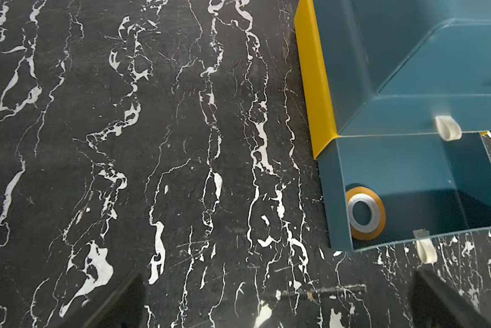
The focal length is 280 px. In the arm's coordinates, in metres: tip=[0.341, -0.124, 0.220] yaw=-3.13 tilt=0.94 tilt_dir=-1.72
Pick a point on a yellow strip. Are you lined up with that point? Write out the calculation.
Yellow strip: at (311, 63)
Where the gripper would land, going straight down: (236, 277)
Error right in the image ≈ 0.071 m
Error up in the image ≈ 0.211 m
Image right, in the arm's axes = (cos(yaw), sin(yaw)) = (cos(-3.13), sin(-3.13)) = (-1.000, -0.012)
Image up, in the arm's axes = (-sin(yaw), cos(yaw)) = (0.012, -1.000)
Move = error right × image right + error up × image up = 0.071 × (-1.000, -0.012) + 0.211 × (0.012, -1.000) = (-0.068, -0.212) m
New position = tip + move = (0.341, -0.124) + (-0.068, -0.212) = (0.273, -0.336) m
Distance to move = √((-0.068)² + (-0.212)²) = 0.223 m
Lined up (within 0.02 m)? 0.223 ≥ 0.02, so no
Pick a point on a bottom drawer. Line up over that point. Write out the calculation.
Bottom drawer: at (432, 179)
Where the gripper would land, going straight down: (236, 277)
Error right in the image ≈ 0.241 m
Error up in the image ≈ 0.102 m
Image right, in the arm's axes = (cos(yaw), sin(yaw)) = (cos(-3.13), sin(-3.13)) = (-1.000, -0.012)
Image up, in the arm's axes = (-sin(yaw), cos(yaw)) = (0.012, -1.000)
Move = error right × image right + error up × image up = 0.241 × (-1.000, -0.012) + 0.102 × (0.012, -1.000) = (-0.240, -0.105) m
New position = tip + move = (0.341, -0.124) + (-0.240, -0.105) = (0.101, -0.229) m
Distance to move = √((-0.240)² + (-0.105)²) = 0.262 m
Lined up already (within 0.02 m)? 0.262 ≥ 0.02, so no
